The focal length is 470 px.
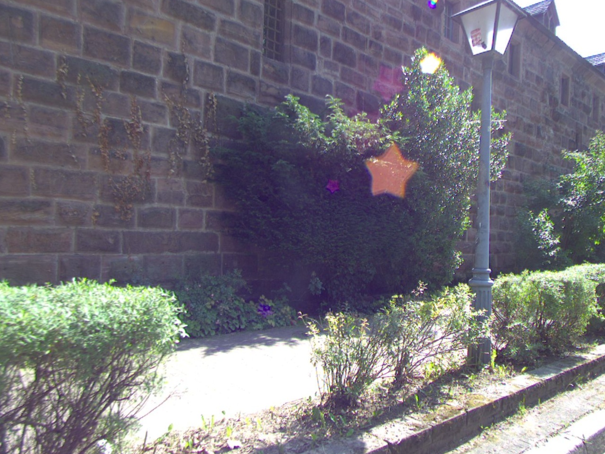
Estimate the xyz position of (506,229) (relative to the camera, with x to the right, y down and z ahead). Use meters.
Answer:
(6.74, 0.10, 15.60)

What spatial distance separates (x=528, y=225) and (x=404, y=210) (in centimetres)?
647

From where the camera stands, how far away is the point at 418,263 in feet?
31.4

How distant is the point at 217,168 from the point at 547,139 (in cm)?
1457

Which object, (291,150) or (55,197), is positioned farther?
(291,150)

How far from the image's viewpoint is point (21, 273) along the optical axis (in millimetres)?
6229

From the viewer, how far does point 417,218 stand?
930cm

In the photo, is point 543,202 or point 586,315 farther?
point 543,202

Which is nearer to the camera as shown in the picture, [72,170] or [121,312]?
[121,312]

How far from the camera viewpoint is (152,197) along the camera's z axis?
24.4 feet

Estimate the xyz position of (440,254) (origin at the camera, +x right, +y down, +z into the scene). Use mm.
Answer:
(2877, 558, 9771)

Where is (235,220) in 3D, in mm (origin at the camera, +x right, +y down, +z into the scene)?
(-1197, -109, 8415)

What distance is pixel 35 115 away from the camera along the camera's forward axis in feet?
20.8

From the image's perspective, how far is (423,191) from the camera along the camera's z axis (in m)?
9.36

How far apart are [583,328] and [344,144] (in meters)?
4.31

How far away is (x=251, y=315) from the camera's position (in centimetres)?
695

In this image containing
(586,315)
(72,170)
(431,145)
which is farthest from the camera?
(431,145)

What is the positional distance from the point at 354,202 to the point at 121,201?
3.91 meters

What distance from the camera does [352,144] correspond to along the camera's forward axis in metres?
8.12

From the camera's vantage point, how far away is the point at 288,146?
8.25 m

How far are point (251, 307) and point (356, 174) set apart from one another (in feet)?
10.5

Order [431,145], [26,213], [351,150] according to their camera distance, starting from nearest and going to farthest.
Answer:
[26,213] → [351,150] → [431,145]

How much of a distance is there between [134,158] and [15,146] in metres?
1.62
